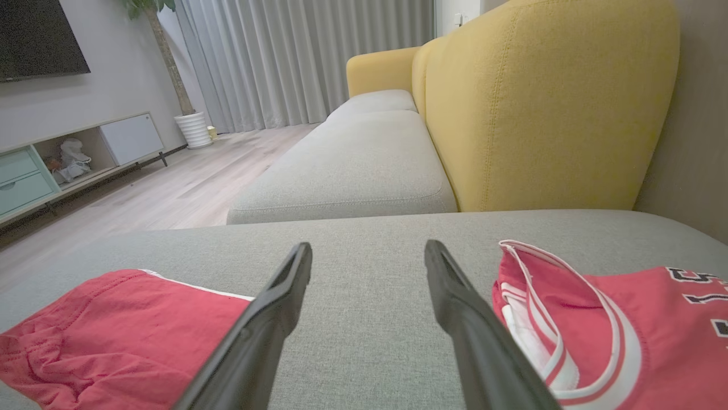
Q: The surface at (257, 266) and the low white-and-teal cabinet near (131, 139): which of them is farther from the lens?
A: the low white-and-teal cabinet near (131, 139)
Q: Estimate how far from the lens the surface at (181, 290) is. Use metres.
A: 0.264 metres
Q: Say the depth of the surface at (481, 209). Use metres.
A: 0.568 metres
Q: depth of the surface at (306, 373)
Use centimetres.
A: 22.7 centimetres
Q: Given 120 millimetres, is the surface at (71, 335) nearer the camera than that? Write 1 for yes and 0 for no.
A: 0
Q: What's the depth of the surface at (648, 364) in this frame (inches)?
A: 6.8 inches
